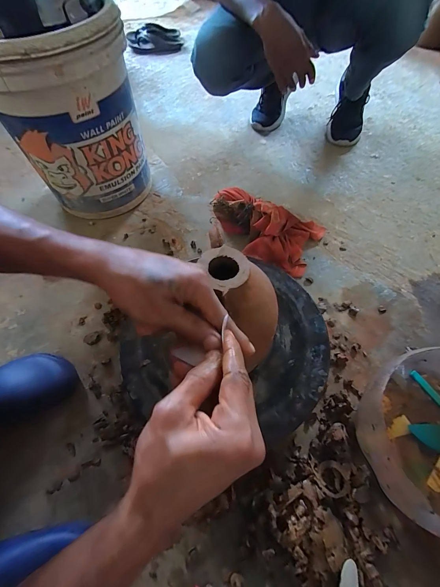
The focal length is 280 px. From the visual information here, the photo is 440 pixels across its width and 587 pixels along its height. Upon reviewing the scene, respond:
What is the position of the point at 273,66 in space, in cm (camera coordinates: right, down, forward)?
(11.1, -46.8, 57.0)

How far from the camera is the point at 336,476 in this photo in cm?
41.5

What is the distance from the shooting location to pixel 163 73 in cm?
111.2

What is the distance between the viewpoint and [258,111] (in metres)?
0.909

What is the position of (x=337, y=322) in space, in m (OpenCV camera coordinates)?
(0.240, 0.058, 0.563)

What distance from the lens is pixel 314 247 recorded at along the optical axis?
0.661 meters

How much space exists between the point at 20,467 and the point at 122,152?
0.634 m

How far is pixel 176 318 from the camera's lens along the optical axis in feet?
0.815

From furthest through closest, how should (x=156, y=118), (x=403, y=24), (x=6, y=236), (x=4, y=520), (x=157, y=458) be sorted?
(x=156, y=118) → (x=403, y=24) → (x=4, y=520) → (x=6, y=236) → (x=157, y=458)

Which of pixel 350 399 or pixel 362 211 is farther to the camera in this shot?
pixel 362 211

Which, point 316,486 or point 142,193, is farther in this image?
point 142,193

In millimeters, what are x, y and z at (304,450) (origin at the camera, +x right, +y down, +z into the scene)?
(137, 256, 450)

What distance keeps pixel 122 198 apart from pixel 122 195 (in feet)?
0.033

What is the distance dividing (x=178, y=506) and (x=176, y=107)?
1.167 m

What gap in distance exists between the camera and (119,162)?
633 millimetres

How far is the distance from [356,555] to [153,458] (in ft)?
1.245

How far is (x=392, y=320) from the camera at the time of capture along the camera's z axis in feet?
1.845

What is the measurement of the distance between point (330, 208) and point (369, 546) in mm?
677

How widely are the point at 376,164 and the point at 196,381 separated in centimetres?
89.2

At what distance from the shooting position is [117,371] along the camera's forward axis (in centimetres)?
52.4

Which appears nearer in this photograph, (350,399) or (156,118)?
(350,399)

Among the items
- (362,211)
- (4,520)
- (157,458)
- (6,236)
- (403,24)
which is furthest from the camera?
(362,211)

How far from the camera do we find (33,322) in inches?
22.61
